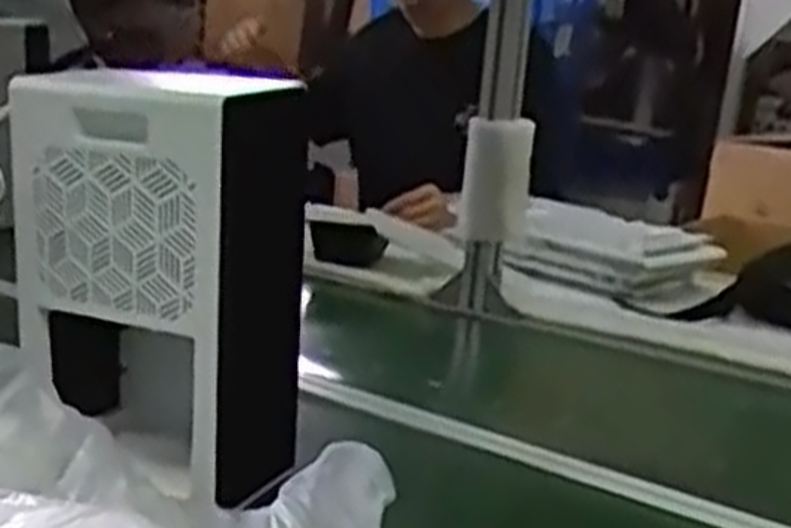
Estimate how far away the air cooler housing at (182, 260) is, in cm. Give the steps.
Endpoints: (216, 73), (216, 504)
Physical size ~ 36.5 cm
Apparent size = 504 - 73 = 431 px
Focal length ~ 1160 px
Distance = focal length * physical size / apparent size = 1160 * 36.5 / 431 = 98.2 cm
